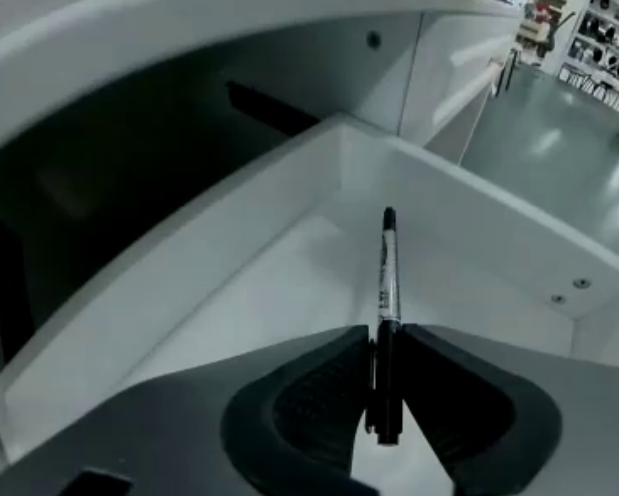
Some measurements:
How far does point <357, 83> lie from the point of view of this shot, in inches? No need to be exact. Reply in plain English.
Answer: From where the picture was taken, point <357, 83> is about 8 inches away.
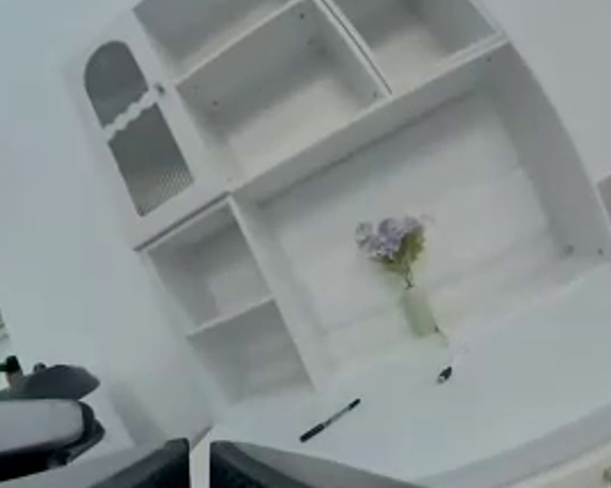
How far does point <144, 361> lie from the point of view of this shot, in inches? No need to be exact. Reply in plain English.
Answer: From where the picture was taken, point <144, 361> is about 44 inches away.
